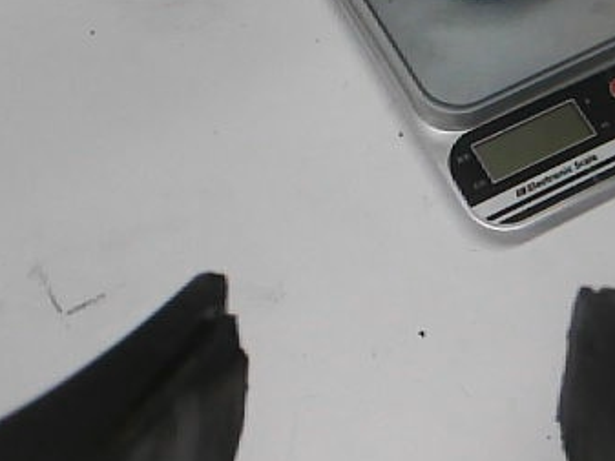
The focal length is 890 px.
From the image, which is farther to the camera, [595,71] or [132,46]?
[132,46]

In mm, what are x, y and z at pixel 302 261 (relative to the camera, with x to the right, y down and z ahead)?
(-2, 13, 399)

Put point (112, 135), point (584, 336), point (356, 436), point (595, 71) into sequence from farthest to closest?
point (112, 135) → point (595, 71) → point (356, 436) → point (584, 336)

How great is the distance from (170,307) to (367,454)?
26.8 centimetres

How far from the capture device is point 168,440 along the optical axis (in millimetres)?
96

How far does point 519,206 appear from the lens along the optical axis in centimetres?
37.9

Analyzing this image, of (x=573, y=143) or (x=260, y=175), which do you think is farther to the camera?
(x=260, y=175)

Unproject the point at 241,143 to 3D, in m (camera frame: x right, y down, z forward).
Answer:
(-0.031, -0.041, 0.425)

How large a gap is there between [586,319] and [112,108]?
35.6 centimetres

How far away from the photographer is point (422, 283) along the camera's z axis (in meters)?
0.39

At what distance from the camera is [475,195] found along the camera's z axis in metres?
0.38

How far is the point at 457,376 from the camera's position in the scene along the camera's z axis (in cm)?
37.2

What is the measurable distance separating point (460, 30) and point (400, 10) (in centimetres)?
3.0

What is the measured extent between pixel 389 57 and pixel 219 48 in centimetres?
9.5

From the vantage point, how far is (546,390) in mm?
367

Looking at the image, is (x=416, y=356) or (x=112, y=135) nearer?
(x=416, y=356)

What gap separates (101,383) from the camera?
0.306 feet

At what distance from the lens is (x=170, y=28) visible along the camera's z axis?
17.89 inches

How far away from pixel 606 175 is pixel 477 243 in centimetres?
6.5

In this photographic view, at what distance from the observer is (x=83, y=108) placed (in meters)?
0.44

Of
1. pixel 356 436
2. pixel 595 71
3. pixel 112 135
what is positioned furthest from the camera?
pixel 112 135

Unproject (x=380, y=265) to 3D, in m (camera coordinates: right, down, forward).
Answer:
(0.032, 0.015, 0.394)

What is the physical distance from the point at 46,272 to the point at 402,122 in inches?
6.70
